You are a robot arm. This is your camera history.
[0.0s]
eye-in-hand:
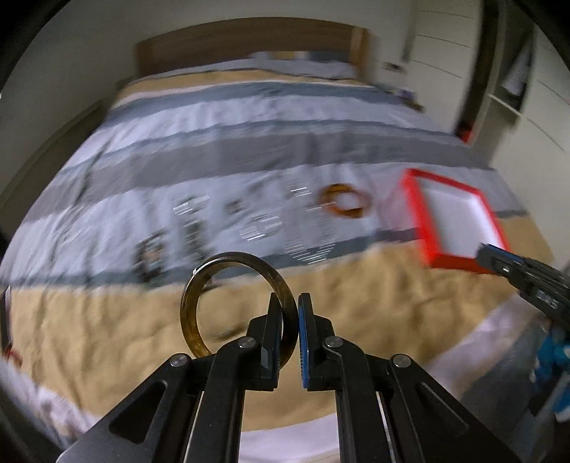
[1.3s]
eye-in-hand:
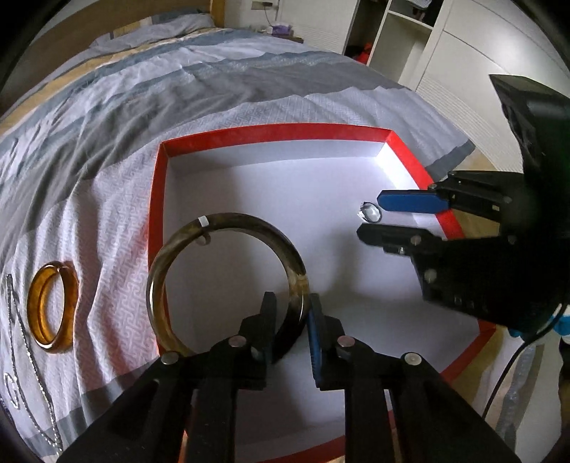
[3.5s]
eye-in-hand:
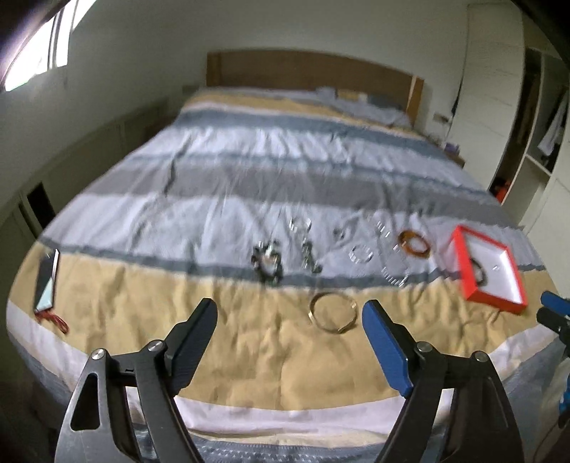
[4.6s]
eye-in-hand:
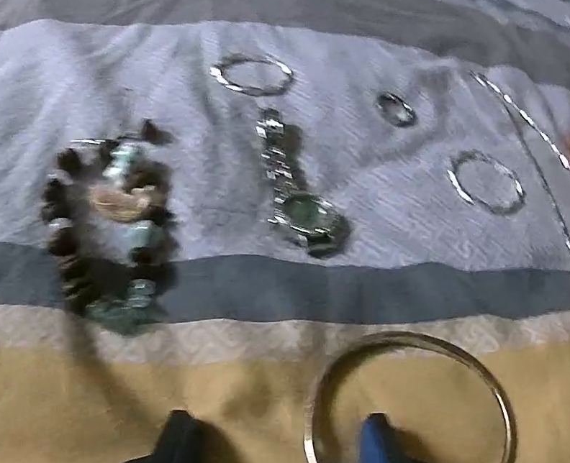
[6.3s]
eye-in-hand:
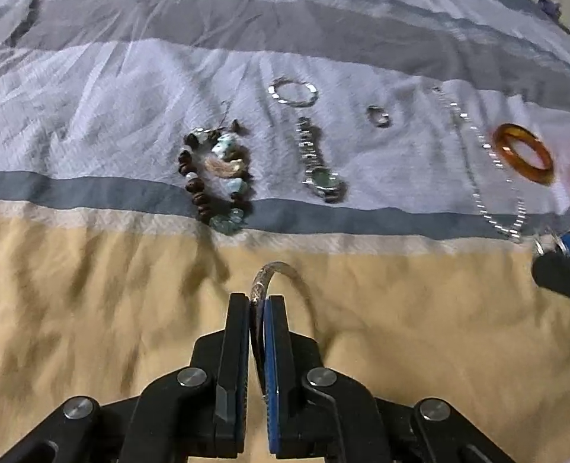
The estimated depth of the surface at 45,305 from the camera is 16.2 centimeters.
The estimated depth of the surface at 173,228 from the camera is 20.2 centimeters.
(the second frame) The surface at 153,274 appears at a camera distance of 8.4 centimeters.
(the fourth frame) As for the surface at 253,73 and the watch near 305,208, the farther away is the surface at 253,73.
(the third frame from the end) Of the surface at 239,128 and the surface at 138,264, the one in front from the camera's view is the surface at 138,264.
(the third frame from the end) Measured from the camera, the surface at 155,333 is 23.6 centimeters away.
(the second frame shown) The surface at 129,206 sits 13.9 centimeters from the camera.
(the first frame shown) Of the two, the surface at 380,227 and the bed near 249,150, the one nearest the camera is the surface at 380,227.
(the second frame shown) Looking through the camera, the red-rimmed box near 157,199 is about 11.0 centimeters away.
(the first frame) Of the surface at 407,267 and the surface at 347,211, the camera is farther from the surface at 347,211.
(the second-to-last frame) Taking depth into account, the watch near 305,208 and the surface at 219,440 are 8.9 centimeters apart.
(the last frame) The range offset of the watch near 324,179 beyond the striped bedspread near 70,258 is 6.4 centimeters.
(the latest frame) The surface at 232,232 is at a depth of 20.8 centimeters.
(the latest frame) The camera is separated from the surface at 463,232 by 23.5 centimeters.
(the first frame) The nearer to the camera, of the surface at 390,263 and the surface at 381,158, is the surface at 390,263.
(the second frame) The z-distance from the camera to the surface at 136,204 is 14.1 centimeters.
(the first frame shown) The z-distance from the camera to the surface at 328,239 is 29.1 centimeters.
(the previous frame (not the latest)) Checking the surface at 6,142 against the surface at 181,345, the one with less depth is the surface at 181,345.
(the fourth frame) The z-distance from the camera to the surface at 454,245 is 16.5 centimeters.
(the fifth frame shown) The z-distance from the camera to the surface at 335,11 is 41.3 centimeters.
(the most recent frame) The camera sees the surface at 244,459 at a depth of 14.3 centimeters.
